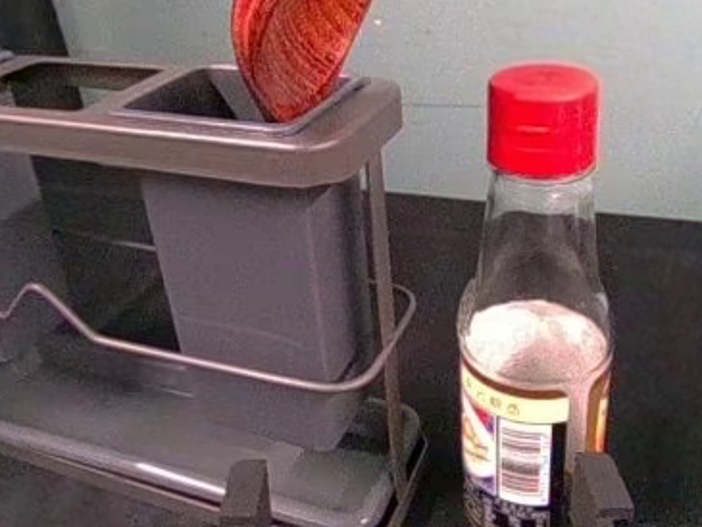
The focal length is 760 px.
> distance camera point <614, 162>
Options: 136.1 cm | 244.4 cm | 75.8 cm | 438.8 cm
75.8 cm
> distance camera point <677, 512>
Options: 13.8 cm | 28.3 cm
28.3 cm
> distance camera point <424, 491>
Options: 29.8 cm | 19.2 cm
29.8 cm
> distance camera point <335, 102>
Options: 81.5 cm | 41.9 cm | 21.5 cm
21.5 cm
